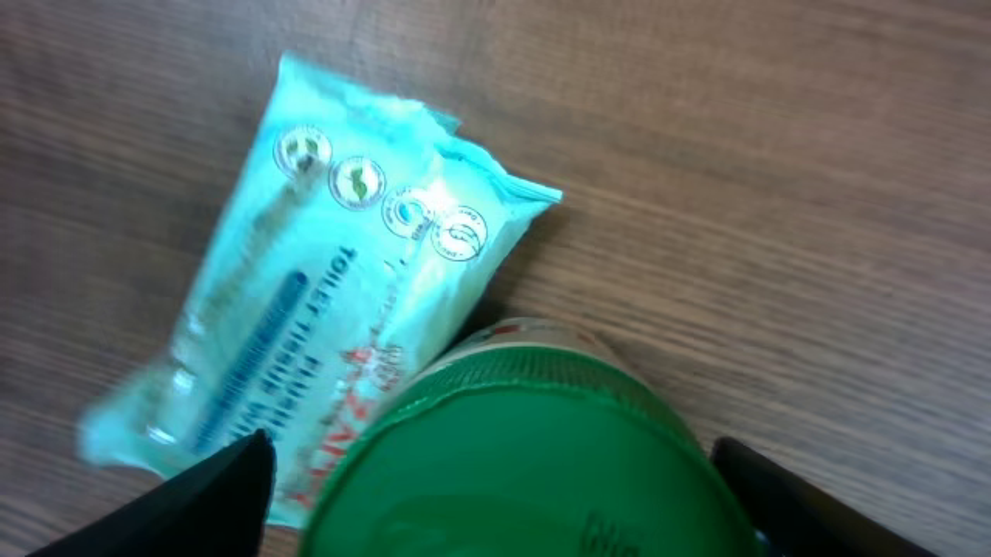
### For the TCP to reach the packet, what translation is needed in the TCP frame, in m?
0.029 m left; 0.032 m up; 0.050 m forward

